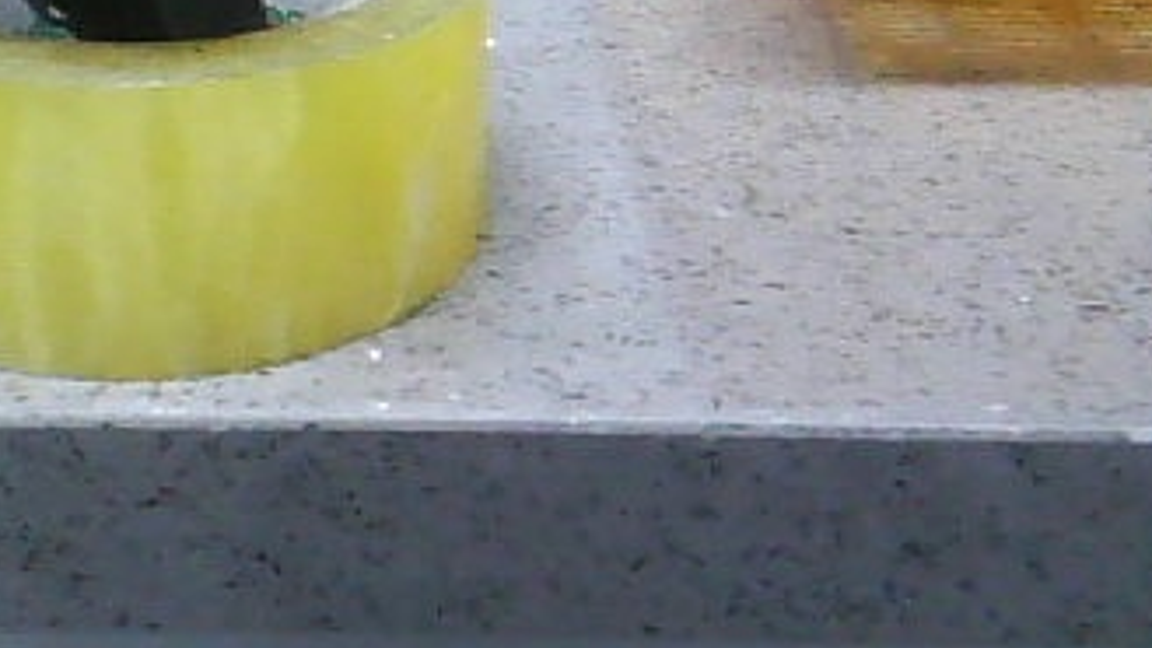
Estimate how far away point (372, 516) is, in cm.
25.7
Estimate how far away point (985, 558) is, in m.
0.258
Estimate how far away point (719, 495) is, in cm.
25.4
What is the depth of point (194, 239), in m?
0.251
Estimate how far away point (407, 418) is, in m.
0.252
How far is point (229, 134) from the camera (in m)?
0.247
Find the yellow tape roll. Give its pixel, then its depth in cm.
(19, 190), 24.8 cm
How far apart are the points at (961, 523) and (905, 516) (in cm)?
0.8
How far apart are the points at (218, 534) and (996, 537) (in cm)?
11.6
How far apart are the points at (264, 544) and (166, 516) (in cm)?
1.5
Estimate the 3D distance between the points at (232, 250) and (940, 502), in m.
0.111
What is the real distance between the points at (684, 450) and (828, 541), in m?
0.027
